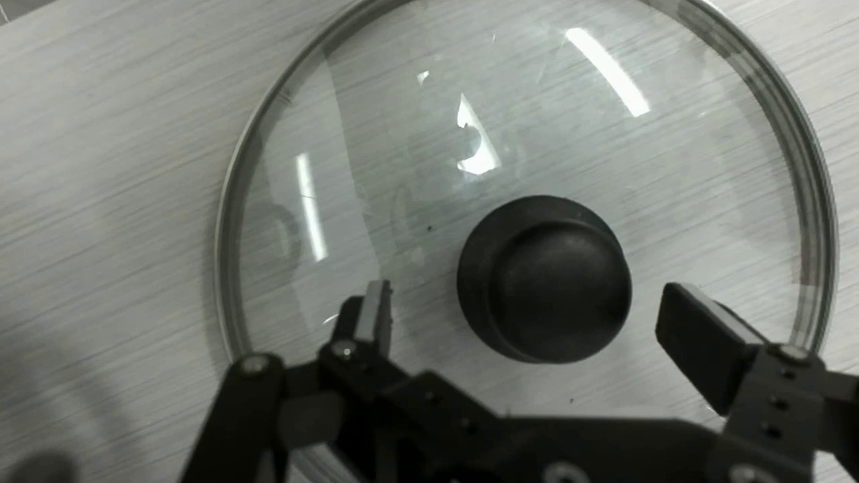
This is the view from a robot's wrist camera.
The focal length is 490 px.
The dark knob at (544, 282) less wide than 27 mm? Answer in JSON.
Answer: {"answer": false}
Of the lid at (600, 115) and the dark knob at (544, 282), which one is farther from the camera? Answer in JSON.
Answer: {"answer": "lid"}
